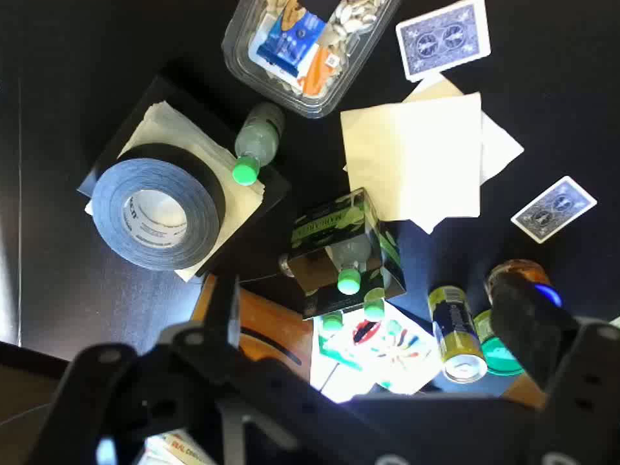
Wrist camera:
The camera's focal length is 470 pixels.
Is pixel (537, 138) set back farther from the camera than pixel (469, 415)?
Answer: Yes.
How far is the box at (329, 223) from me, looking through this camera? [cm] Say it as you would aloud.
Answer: Sixty-three centimetres.
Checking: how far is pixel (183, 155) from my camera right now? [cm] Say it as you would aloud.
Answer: Fifty-five centimetres.
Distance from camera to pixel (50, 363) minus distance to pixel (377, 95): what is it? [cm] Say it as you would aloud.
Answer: Eighty-nine centimetres.
